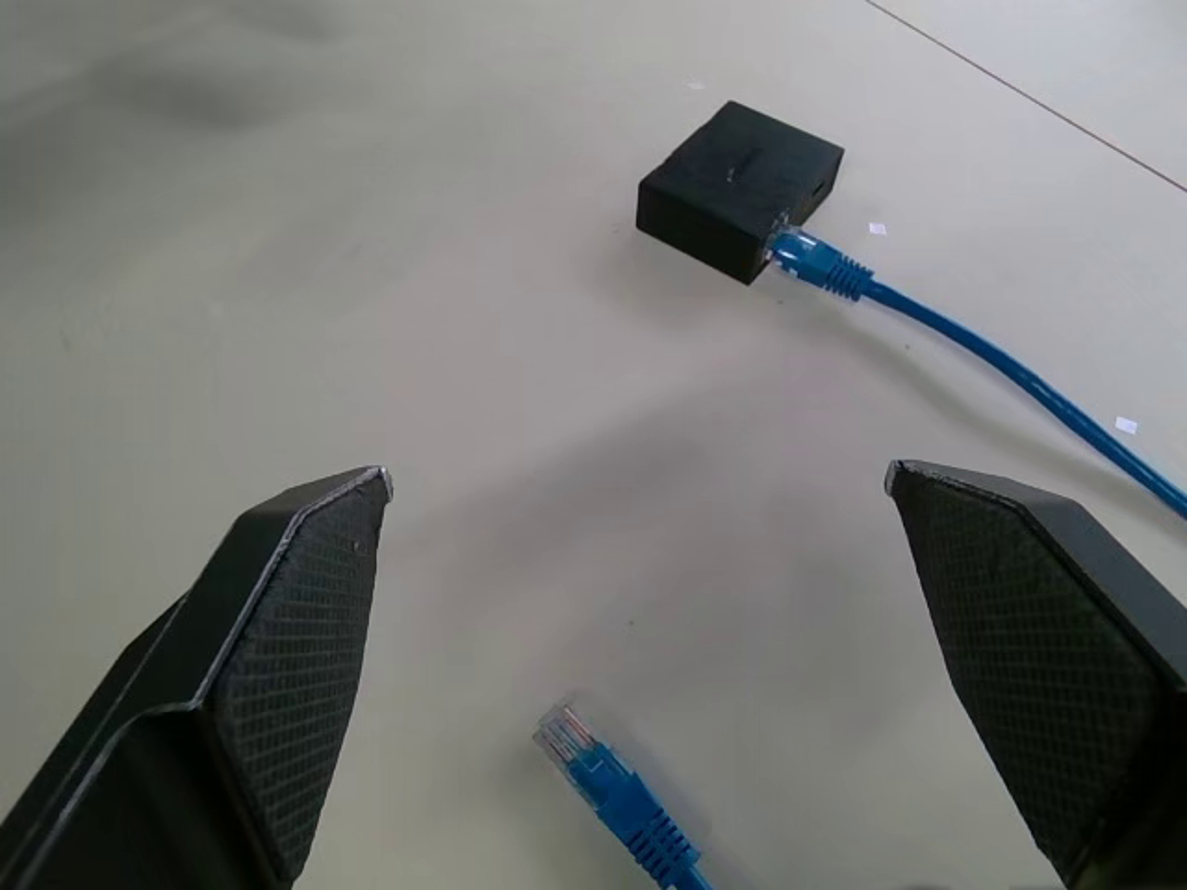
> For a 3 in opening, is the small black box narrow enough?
yes
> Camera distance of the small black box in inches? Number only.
8.3
